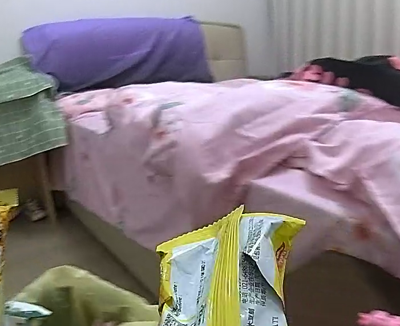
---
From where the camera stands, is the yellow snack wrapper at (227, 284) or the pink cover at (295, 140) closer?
The yellow snack wrapper.
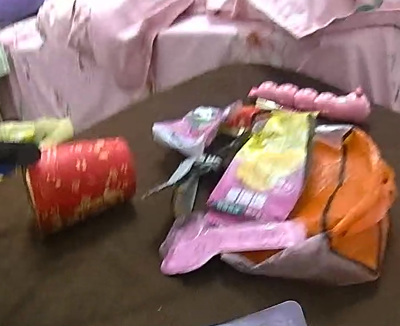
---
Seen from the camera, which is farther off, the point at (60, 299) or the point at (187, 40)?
The point at (187, 40).
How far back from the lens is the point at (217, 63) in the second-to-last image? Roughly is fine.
2457 mm.
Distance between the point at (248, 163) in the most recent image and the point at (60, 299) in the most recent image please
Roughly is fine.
168 mm.
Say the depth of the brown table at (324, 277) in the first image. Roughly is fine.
431 mm.
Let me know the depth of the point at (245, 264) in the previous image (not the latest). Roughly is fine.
127 mm.
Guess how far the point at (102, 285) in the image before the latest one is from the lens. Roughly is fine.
435 mm.
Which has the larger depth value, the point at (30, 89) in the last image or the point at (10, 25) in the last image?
The point at (10, 25) in the last image.
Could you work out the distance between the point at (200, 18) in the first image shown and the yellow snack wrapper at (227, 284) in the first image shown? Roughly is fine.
2610 mm.
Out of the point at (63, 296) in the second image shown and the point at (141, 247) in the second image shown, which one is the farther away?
The point at (141, 247) in the second image shown.
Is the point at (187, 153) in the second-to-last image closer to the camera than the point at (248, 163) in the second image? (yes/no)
No.
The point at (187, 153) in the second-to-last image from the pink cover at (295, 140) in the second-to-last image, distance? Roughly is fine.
204 mm.
